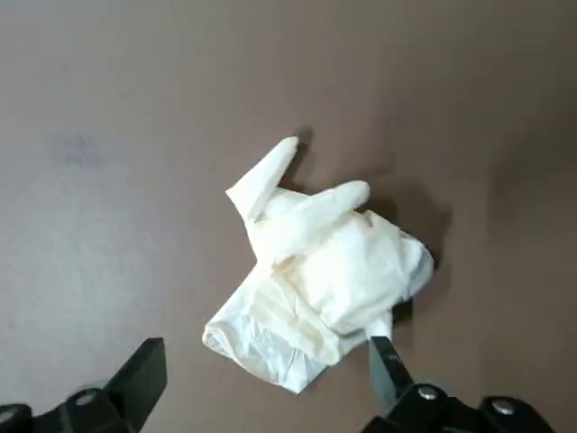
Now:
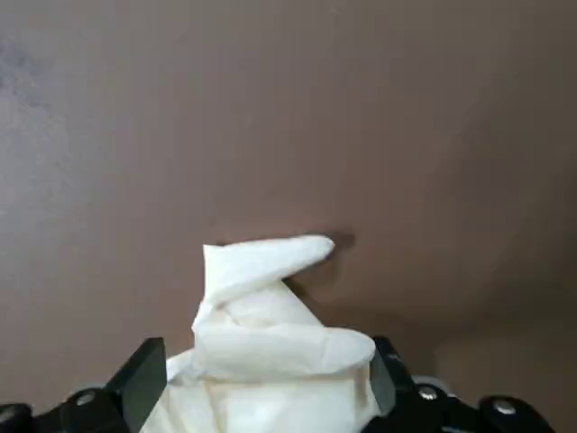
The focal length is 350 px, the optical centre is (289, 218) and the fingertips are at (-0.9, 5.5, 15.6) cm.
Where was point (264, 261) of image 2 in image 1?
[263, 173]
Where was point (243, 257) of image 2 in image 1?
[250, 178]
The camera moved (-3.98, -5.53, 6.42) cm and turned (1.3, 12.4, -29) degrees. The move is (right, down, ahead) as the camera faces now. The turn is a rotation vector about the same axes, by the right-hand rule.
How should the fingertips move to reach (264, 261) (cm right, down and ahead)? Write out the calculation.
Match in image 1: (263, 173)
Lens distortion: small
Without the rotation = (263, 173) rotated by (-1.3, -12.4, 29) degrees = (212, 153)
Shift in y = 153 − 261 = -108 px
Pixels from centre = 153 − 218 = -65 px
Depth = (focal length × move down − pixels from centre × move ahead) ÷ shift = (350 × (-5.53) − (-65) × 6.42) ÷ (-108) = (-1935.5 − (-417.3)) ÷ (-108) = -1518.2 ÷ (-108) = 14.1 cm
Right of the camera = (x − centre x) × depth ÷ focal length = (264 − 289) × 14.1 ÷ 350 = -1.0 cm
Down from the camera = (y − centre y) × depth ÷ focal length = (261 − 218) × 14.1 ÷ 350 = 1.7 cm
Offset = (right, down, depth) − fingertips = (-1.0, 1.7, 14.1) − (-0.9, 5.5, 15.6) = (-0.1, -3.8, -1.5) cm
Between the fingers? no
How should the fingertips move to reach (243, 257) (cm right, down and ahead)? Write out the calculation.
Match in image 1: (250, 178)
Lens distortion: small
Without the rotation = (250, 178) rotated by (-1.3, -12.4, 29) degrees = (198, 151)
Shift in y = 151 − 257 = -106 px
Pixels from centre = 151 − 218 = -67 px
Depth = (focal length × move down − pixels from centre × move ahead) ÷ shift = (350 × (-5.53) − (-67) × 6.42) ÷ (-106) = (-1935.5 − (-430.14)) ÷ (-106) = -1505.36 ÷ (-106) = 14.2 cm
Right of the camera = (x − centre x) × depth ÷ focal length = (243 − 289) × 14.2 ÷ 350 = -1.9 cm
Down from the camera = (y − centre y) × depth ÷ focal length = (257 − 218) × 14.2 ÷ 350 = 1.6 cm
Offset = (right, down, depth) − fingertips = (-1.9, 1.6, 14.2) − (-0.9, 5.5, 15.6) = (-1.0, -3.9, -1.4) cm
Between the fingers? no
